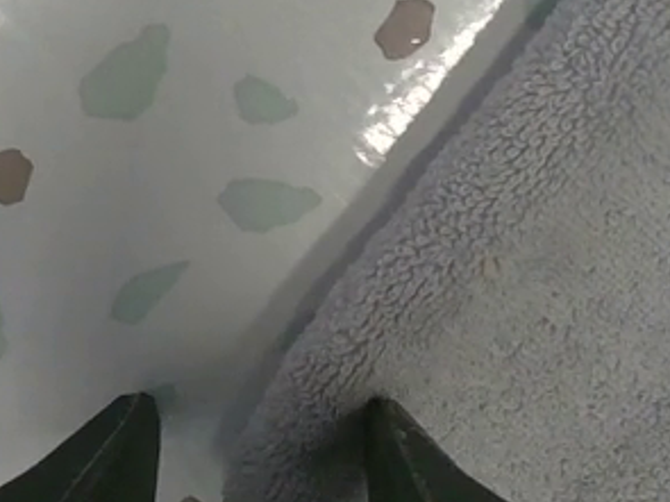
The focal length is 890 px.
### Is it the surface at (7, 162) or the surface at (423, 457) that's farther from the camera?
the surface at (7, 162)

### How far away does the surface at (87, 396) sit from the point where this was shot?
5.8 inches

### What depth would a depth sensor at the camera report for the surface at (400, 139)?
5.6 inches

